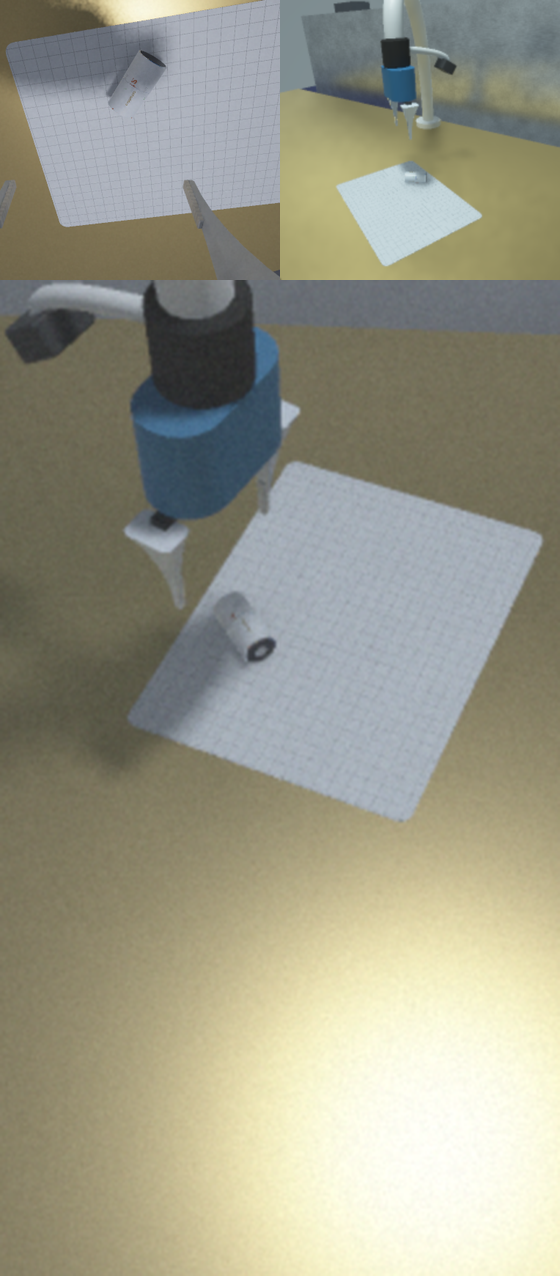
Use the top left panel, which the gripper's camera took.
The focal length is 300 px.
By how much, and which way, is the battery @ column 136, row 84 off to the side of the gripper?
0.029 m right.

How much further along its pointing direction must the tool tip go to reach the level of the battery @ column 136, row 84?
About 0.098 m.

